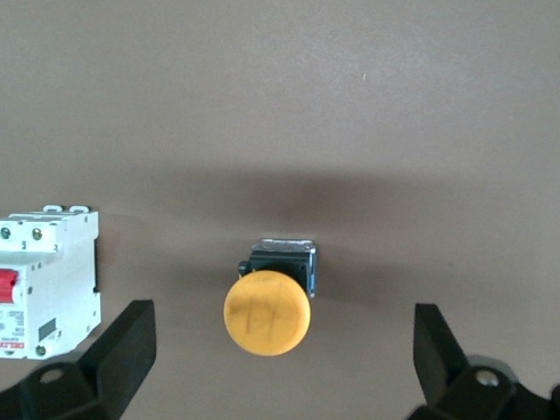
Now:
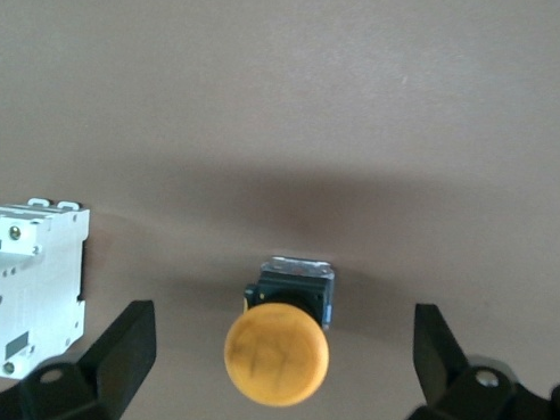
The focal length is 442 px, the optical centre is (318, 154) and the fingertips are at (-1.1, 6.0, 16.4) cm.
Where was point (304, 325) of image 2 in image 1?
[287, 286]
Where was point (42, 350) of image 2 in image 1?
[68, 334]
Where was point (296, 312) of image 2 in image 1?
[280, 276]
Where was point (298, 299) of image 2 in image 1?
[284, 268]
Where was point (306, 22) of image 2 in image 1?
[275, 32]
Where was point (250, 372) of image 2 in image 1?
[247, 328]
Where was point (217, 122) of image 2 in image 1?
[205, 126]
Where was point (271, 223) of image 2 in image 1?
[259, 211]
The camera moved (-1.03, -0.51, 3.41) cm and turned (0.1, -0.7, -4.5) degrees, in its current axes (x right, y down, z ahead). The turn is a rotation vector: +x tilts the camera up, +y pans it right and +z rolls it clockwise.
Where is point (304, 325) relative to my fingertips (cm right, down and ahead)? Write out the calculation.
Same point in image 1: (287, 286)
Lens distortion: small
With the camera's turn undone = (287, 286) rotated by (-0.1, 0.7, 4.5) degrees = (282, 284)
Parallax in y = 284 − 325 = -41 px
Pixels from centre = 284 − 154 = 130 px
Depth = (focal length × move down − pixels from centre × move ahead) / parallax = (442 × (-0.51) − 130 × 3.41) / (-41) = (-225.42 − 443.3) / (-41) = -668.72 / (-41) = 16.3 cm
Right of the camera = (x − centre x) × depth / focal length = (304 − 318) × 16.3 / 442 = -0.5 cm
Down from the camera = (y − centre y) × depth / focal length = (325 − 154) × 16.3 / 442 = 6.3 cm
Offset = (right, down, depth) − fingertips = (-0.5, 6.3, 16.3) − (-1.1, 6.0, 16.4) = (0.6, 0.3, -0.1) cm
Between the fingers? yes
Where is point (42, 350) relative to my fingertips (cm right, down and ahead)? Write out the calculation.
Same point in image 1: (68, 334)
Lens distortion: small
With the camera's turn undone = (68, 334) rotated by (-0.1, 0.7, 4.5) degrees = (62, 314)
Parallax in y = 314 − 350 = -36 px
Pixels from centre = 314 − 154 = 160 px
Depth = (focal length × move down − pixels from centre × move ahead) / parallax = (442 × (-0.51) − 160 × 3.41) / (-36) = (-225.42 − 545.6) / (-36) = -771.02 / (-36) = 21.4 cm
Right of the camera ≈ -13.5 cm
Down from the camera ≈ 9.6 cm
Offset = (right, down, depth) − fingertips = (-13.5, 9.6, 21.4) − (-1.1, 6.0, 16.4) = (-12.4, 3.6, 5.0) cm
Between the fingers? no
